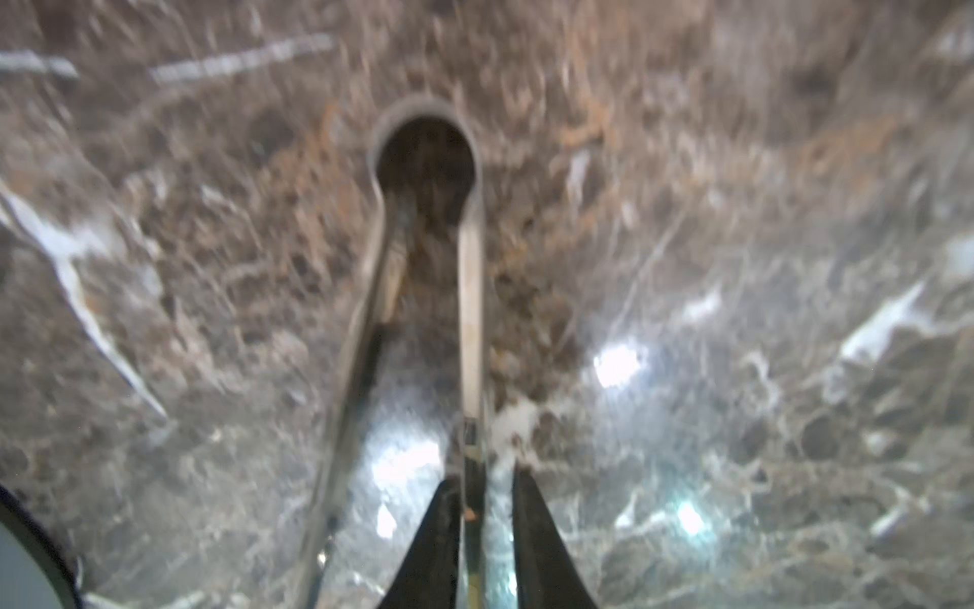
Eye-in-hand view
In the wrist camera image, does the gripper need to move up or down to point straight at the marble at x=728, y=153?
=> Up.
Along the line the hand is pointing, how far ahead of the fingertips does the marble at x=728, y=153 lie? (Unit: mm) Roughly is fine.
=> Around 13 mm.
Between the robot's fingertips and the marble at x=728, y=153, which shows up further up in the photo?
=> The marble at x=728, y=153.
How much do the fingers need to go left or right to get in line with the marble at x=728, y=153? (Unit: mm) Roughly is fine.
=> Right by 49 mm.
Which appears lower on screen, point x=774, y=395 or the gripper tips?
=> The gripper tips.
